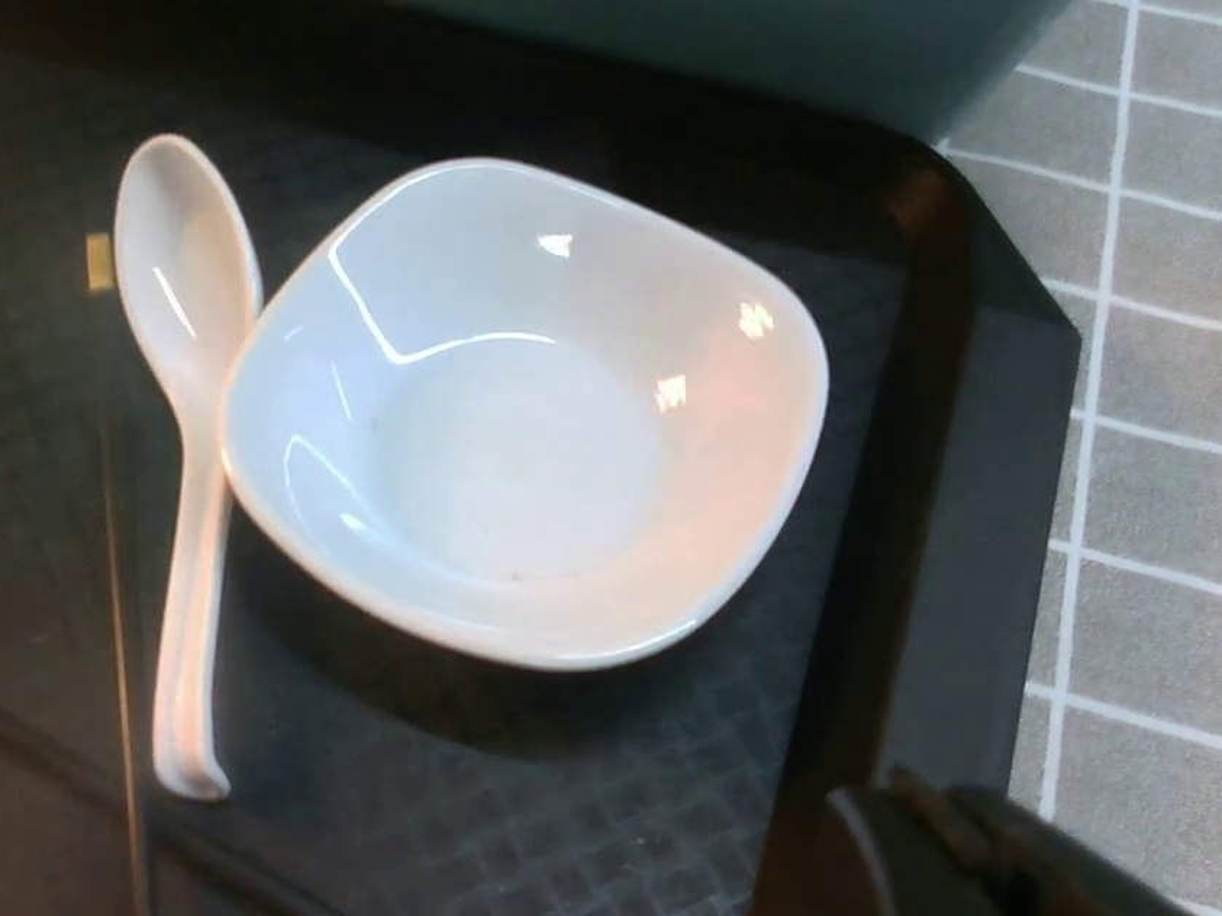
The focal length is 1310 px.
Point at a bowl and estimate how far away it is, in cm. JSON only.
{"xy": [526, 400], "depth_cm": 36.5}
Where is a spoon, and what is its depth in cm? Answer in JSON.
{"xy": [192, 294], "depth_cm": 36.8}
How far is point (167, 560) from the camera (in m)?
0.337
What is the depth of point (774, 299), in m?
0.342
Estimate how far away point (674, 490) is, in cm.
34.7
